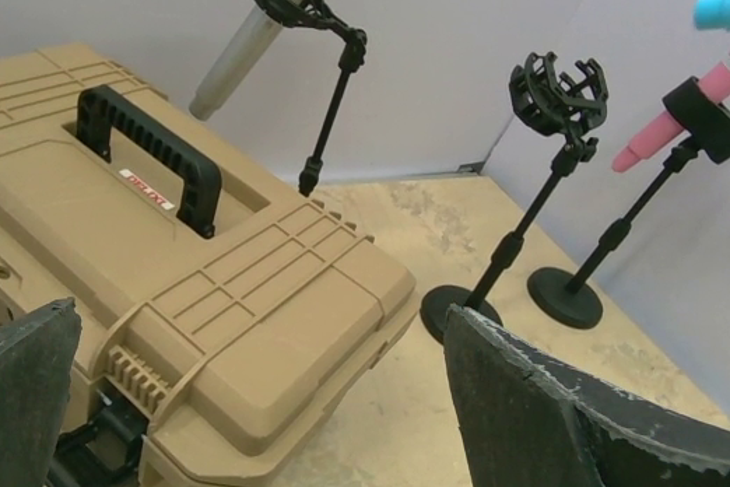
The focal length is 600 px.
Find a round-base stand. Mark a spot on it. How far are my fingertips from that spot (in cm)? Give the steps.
Where the fingertips would meet: at (262, 317), depth ≈ 14.8 cm
Round-base stand: at (571, 307), depth ≈ 83.1 cm
Forward = object depth - fingertip depth = 83.1 - 14.8 = 68.3 cm
Right of the fingertips ≈ 39.2 cm
Down from the fingertips ≈ 9.9 cm
Distance = √(forward² + right² + down²) = √(68.3² + 39.2² + 9.9²) = 79.4 cm
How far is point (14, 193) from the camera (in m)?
0.415
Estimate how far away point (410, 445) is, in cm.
60.7
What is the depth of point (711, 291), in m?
0.809
